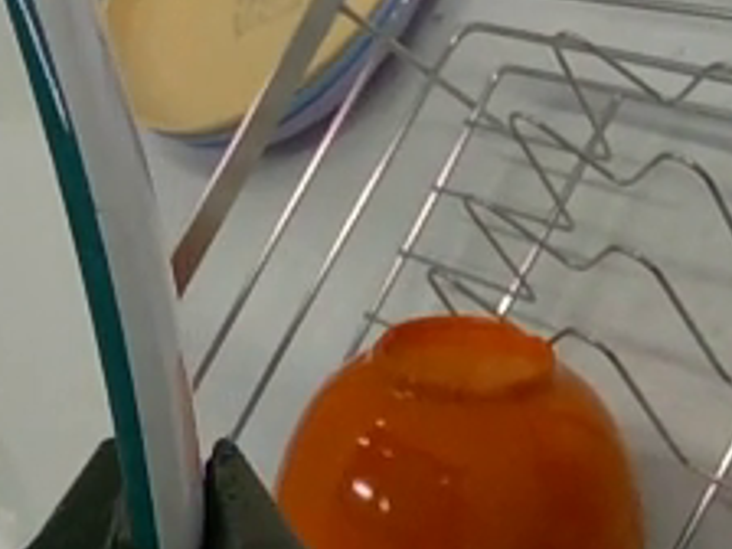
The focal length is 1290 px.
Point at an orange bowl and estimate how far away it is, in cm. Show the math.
Pixel: (455, 475)
Edge pixels: (282, 465), (629, 465)
Span in pixels = 629 − 282 = 347 px
True span ≈ 10.3 cm
Depth = focal length × true span / span in pixels = 1290 × 10.3 / 347 = 38.3 cm
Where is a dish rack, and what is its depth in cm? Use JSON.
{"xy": [717, 171], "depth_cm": 46.2}
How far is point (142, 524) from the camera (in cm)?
10.8
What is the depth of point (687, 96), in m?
0.485
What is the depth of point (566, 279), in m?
0.490
